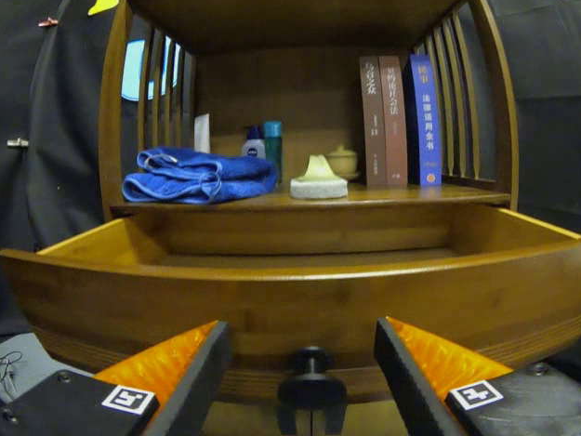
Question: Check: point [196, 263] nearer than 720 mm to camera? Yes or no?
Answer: yes

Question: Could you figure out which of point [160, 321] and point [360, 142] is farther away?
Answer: point [360, 142]

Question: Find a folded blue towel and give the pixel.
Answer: [199, 176]

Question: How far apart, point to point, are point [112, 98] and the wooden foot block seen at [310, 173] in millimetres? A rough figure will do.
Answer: not visible

